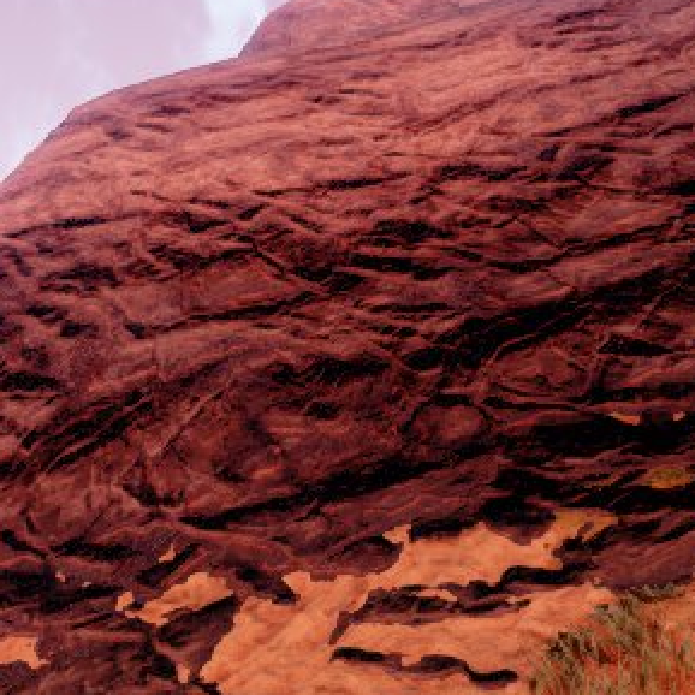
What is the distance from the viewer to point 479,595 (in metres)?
3.05

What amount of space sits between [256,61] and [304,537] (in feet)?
35.7

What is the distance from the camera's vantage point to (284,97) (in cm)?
1058

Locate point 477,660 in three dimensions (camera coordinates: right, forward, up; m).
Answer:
(0.41, 2.66, -0.95)

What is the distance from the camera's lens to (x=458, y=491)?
3.86m

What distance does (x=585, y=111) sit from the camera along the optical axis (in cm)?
767

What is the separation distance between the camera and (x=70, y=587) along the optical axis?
4.18 meters

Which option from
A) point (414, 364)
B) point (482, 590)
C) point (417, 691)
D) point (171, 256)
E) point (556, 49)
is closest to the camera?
point (417, 691)

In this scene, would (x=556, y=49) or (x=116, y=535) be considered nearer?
(x=116, y=535)

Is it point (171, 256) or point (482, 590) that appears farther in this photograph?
point (171, 256)

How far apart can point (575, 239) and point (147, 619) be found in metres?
3.91

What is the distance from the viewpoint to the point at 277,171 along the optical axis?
27.9 ft

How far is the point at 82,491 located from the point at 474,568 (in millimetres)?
2798

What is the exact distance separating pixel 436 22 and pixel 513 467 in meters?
10.3

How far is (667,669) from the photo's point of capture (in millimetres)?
2205

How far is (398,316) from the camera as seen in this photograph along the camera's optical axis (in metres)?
5.56

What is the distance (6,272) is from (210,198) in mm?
2219

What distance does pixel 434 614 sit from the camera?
120 inches

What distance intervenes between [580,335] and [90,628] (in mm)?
3034

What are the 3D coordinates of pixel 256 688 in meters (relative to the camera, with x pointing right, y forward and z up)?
(-0.32, 2.93, -1.13)

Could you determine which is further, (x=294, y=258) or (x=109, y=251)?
(x=109, y=251)

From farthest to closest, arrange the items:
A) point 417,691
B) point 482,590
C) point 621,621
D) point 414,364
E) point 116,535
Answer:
1. point 414,364
2. point 116,535
3. point 482,590
4. point 417,691
5. point 621,621

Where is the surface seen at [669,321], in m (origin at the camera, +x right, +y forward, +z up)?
(1.86, 4.50, 0.18)
